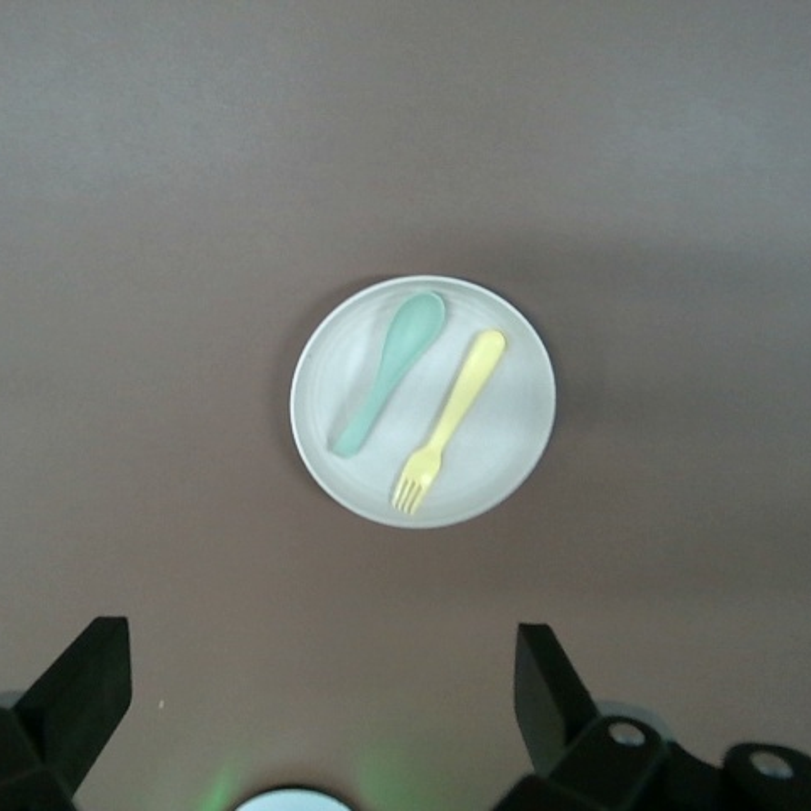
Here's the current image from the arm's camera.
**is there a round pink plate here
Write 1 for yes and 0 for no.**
0

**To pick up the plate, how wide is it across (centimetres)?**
Around 20cm, I'd say.

